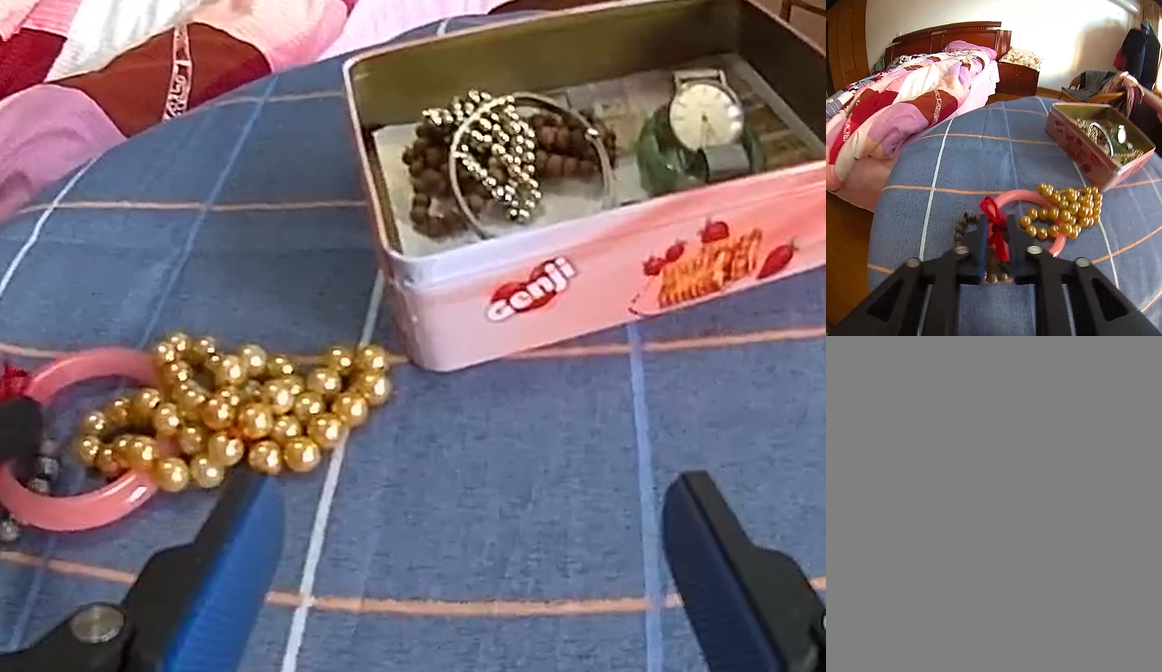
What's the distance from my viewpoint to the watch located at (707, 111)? 0.263 metres
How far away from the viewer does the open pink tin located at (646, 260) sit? 0.221 metres
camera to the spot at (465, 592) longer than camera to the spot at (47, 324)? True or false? False
